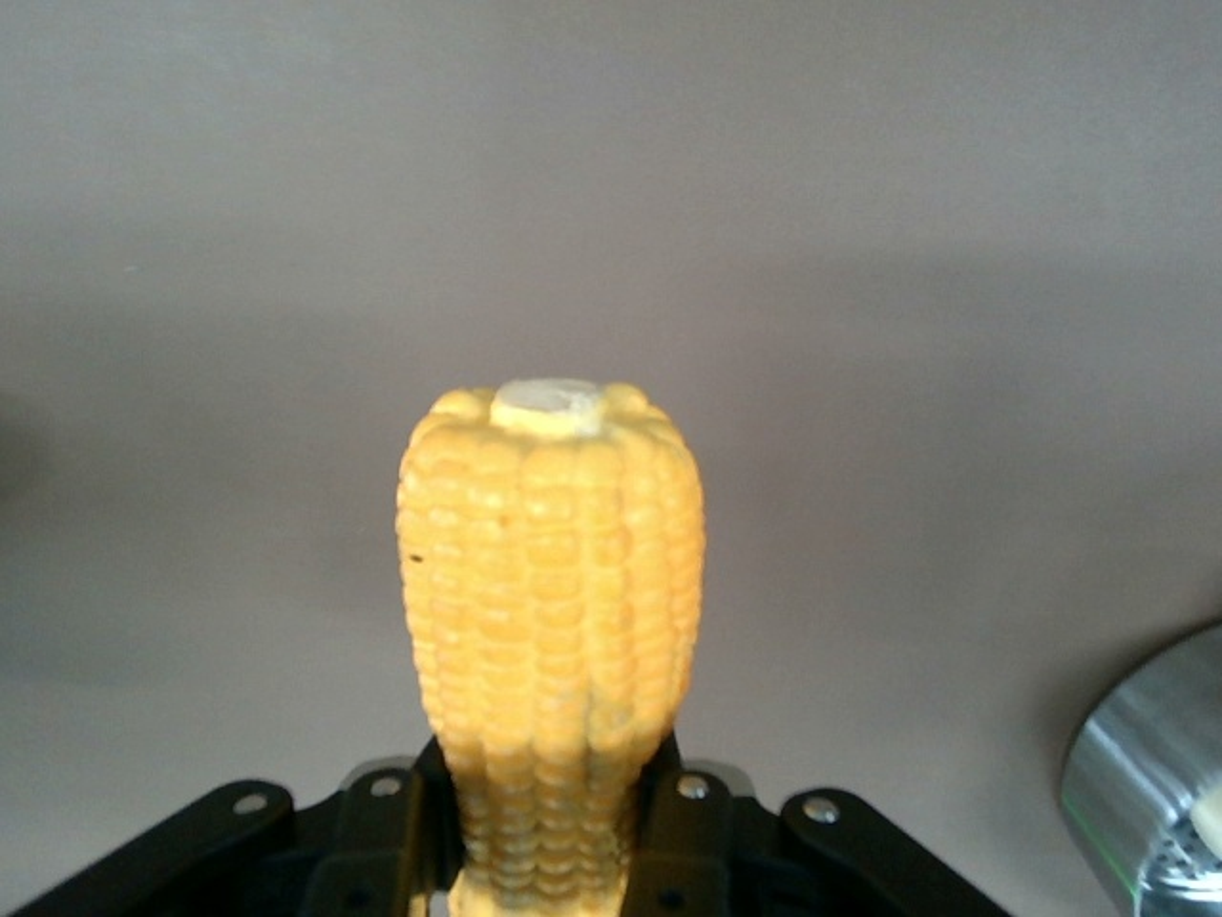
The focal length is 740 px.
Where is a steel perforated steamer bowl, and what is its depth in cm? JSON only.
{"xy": [1142, 763], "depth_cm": 40.5}
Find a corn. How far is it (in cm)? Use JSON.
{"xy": [548, 520], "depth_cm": 10.2}
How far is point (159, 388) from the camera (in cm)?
38.7
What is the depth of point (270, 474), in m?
0.405
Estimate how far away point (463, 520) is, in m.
0.103
